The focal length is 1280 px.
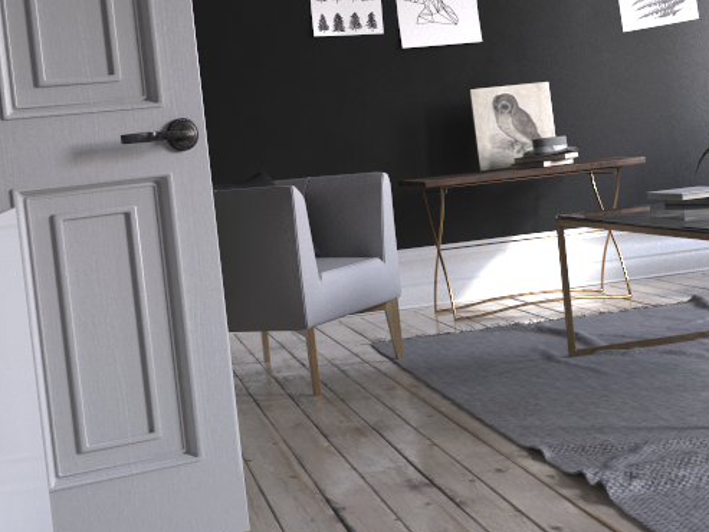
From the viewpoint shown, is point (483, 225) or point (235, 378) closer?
point (235, 378)

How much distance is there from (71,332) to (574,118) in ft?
15.6

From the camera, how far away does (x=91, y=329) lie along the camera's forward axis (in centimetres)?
298

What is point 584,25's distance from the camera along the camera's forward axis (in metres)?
7.18

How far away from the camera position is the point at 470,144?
7091 mm

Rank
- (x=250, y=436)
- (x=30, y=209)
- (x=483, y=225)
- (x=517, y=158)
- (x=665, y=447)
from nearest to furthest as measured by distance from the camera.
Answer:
(x=30, y=209), (x=665, y=447), (x=250, y=436), (x=517, y=158), (x=483, y=225)

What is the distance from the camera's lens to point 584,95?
721 cm

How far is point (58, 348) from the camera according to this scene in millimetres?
2940

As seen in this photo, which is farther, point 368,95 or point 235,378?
point 368,95

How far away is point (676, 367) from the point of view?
15.2 ft

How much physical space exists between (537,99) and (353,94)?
992mm

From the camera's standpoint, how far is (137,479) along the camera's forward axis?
3018 millimetres

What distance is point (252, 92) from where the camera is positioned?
6.82m

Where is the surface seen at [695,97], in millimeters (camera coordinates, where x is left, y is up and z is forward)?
(-1951, 970, 7339)

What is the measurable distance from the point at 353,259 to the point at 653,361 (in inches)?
49.4

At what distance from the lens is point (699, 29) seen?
24.0ft

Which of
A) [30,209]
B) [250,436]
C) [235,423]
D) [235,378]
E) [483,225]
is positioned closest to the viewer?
[30,209]

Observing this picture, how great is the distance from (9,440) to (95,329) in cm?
182

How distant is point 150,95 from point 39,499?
1.67m

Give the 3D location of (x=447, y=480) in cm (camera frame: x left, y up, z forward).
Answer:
(-25, -58, 346)

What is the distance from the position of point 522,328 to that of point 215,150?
2.01 meters

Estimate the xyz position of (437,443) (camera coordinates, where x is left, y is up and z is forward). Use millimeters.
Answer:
(-251, -535, 3889)

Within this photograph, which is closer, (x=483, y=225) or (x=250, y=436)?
(x=250, y=436)
